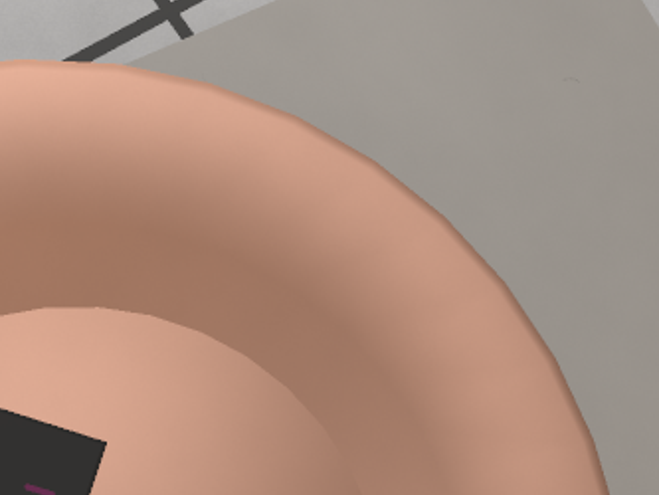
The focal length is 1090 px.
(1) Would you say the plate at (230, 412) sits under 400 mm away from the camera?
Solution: yes
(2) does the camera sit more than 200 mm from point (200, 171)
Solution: yes
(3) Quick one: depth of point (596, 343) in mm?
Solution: In this image, the depth of point (596, 343) is roughly 298 mm.
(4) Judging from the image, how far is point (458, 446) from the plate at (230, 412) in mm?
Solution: The estimated distance from the plate at (230, 412) to point (458, 446) is 56 mm.
